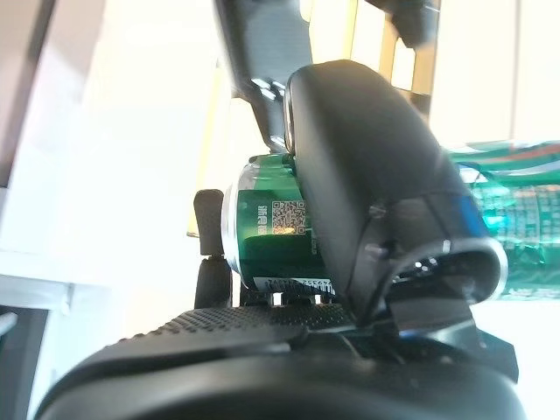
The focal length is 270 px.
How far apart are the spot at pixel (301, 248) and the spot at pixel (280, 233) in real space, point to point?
about 8 mm
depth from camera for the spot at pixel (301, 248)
about 82 mm
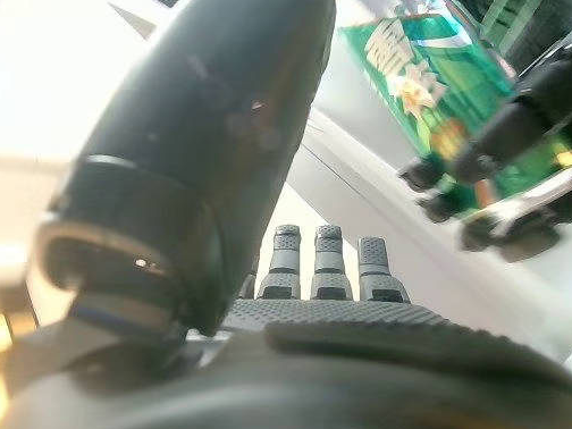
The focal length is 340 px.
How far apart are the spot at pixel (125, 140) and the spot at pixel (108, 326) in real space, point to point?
about 25 mm
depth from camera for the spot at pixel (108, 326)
about 45 mm
